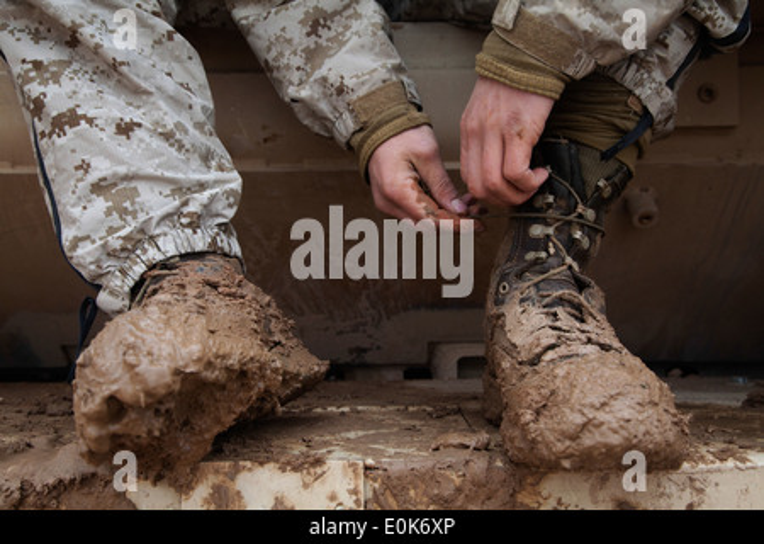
Q: How far away from the viewer does the muddy combat boot near <569, 334> sit (meters)? Tell me briefly.
A: 1.02 m from the camera.
Q: I wonder if the elastic trouser cuff near <158, 254> is further away from the camera than the spot at pixel <17, 323>. Reply YES or NO.
A: NO.
Q: Is the distance from the camera to the rolled sleeve cuff near <382, 119> smaller than the distance from the camera to the spot at pixel <304, 237>? Reply YES or NO.
A: YES.
Q: Give me the depth of the spot at pixel <41, 340>. Answer in meters. Answer in a sentence.
A: The depth is 1.49 m.
Q: Depth of the spot at pixel <691, 94> from the viewer (meters)? Tell me briefly.
A: Roughly 1.33 m from the viewpoint.
